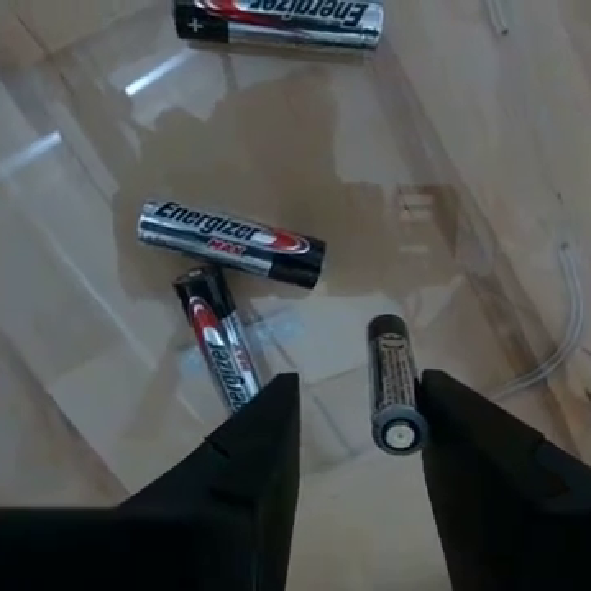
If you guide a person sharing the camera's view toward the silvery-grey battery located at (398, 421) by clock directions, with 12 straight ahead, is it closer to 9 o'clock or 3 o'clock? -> 3 o'clock
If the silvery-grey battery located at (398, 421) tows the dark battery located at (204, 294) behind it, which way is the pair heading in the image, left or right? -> right
